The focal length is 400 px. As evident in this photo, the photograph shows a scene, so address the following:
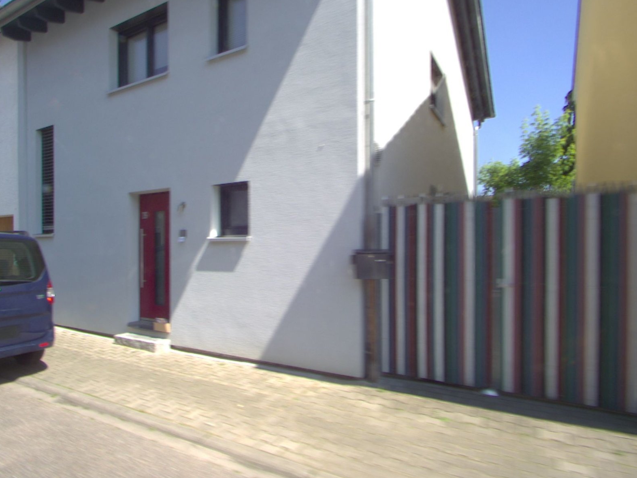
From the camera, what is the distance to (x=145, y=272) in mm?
6526

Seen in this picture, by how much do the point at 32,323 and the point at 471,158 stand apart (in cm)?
1186

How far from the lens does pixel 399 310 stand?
457cm

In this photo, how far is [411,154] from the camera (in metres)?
6.39

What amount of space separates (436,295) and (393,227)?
34.2 inches

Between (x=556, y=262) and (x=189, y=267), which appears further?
(x=189, y=267)

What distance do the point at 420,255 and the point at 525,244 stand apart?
3.32ft

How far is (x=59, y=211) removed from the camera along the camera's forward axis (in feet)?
24.4

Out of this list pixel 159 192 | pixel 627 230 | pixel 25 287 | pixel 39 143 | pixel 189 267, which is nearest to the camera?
pixel 627 230

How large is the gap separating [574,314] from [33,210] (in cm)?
931

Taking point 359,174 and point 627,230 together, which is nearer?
point 627,230

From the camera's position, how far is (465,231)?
4.31 meters

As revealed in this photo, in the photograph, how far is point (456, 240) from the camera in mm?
4360

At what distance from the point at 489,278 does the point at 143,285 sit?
5.17 meters

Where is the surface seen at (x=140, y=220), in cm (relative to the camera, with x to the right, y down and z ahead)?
(-304, -30, 661)

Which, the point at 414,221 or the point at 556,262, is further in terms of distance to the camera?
the point at 414,221

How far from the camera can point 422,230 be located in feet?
14.6

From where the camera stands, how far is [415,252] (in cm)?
454

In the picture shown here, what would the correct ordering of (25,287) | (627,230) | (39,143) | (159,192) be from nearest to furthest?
(627,230), (25,287), (159,192), (39,143)

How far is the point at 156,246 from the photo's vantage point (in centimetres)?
645

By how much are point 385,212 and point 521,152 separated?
32.9 feet

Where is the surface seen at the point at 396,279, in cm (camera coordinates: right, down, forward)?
(88, 45, 460)

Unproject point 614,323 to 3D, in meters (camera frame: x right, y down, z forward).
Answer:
(2.63, 0.73, 3.73)
